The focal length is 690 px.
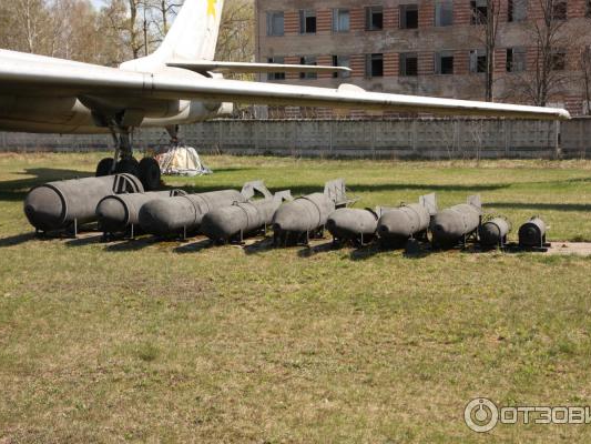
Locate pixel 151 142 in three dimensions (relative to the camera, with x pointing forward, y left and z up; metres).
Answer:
(39.08, 8.10, 4.46)

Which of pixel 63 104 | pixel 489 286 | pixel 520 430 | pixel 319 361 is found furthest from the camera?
pixel 63 104

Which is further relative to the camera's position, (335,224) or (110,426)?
(335,224)

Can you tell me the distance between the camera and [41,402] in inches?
231

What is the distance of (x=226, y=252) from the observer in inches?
471

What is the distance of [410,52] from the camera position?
2102 inches

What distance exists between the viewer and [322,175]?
25.4 m

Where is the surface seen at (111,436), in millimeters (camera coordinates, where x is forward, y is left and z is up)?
(5253, 1390, -1621)

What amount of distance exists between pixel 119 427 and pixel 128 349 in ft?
5.76

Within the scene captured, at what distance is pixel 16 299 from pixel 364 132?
27.6m

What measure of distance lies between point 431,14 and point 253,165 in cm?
2775

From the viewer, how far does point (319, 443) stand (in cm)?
512

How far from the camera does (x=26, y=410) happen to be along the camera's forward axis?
5732mm

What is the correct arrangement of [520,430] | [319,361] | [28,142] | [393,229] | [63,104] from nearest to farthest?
[520,430], [319,361], [393,229], [63,104], [28,142]

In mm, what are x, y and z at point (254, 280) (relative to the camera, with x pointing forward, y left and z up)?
(10009, 591, -838)

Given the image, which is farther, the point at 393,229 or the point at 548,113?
the point at 548,113

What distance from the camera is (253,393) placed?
6.01m

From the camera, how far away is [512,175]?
25.7 metres

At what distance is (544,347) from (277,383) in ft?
9.09

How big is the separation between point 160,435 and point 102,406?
2.53 ft

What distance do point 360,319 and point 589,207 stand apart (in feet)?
34.4

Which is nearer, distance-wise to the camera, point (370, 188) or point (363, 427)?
point (363, 427)

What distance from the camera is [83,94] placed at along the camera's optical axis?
701 inches
